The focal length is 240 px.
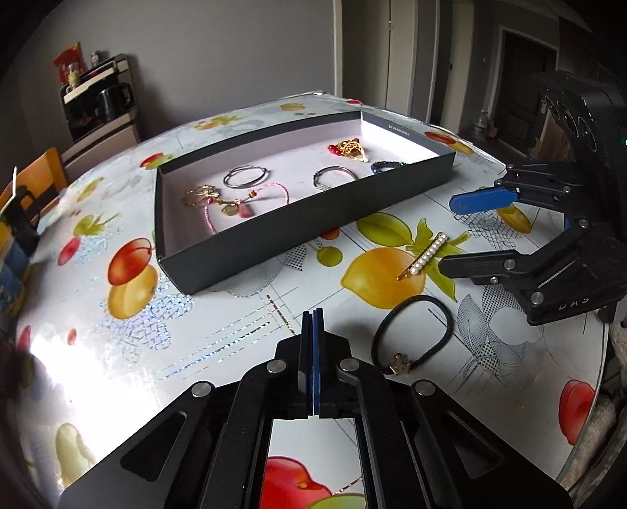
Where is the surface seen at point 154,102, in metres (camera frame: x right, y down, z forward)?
(-0.844, -0.831, 0.869)

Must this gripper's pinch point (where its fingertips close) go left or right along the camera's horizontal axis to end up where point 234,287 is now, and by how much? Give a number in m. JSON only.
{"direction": "left", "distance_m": 0.055}

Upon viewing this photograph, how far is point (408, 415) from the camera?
6.1cm

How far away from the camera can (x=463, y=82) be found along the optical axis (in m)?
2.002

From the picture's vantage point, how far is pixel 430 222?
201 millimetres

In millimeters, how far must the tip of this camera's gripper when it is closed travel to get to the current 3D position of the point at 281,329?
23

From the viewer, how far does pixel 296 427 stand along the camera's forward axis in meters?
0.102

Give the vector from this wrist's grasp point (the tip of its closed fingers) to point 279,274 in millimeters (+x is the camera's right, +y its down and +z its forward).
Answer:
(-24, -24, 37)

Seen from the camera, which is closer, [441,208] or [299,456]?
[299,456]

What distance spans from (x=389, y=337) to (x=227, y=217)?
0.551ft

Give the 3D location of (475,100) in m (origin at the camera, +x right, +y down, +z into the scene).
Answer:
(2.278, -2.253, 2.277)

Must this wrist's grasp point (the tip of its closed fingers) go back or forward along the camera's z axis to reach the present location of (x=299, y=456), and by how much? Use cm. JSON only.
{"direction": "back", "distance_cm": 4.0}

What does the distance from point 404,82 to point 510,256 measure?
2.456 meters

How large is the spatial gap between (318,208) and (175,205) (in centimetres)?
16.8

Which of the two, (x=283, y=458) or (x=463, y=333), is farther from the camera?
(x=463, y=333)

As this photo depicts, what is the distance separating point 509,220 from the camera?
8.02 inches

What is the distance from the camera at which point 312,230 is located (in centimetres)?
18.1

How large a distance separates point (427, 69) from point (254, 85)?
1782 mm

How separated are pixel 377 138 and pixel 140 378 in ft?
1.256

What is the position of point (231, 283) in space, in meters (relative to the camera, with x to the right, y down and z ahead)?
(-0.058, 0.017, 0.164)

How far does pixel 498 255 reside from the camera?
0.108 meters

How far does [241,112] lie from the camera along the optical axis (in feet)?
1.620

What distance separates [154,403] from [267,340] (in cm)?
8.6

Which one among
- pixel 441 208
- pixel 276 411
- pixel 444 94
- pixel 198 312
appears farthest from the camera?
pixel 444 94

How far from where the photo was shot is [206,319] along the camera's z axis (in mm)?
145

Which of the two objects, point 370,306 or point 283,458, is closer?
point 283,458

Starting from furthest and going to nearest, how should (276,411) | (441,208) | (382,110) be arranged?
1. (382,110)
2. (441,208)
3. (276,411)
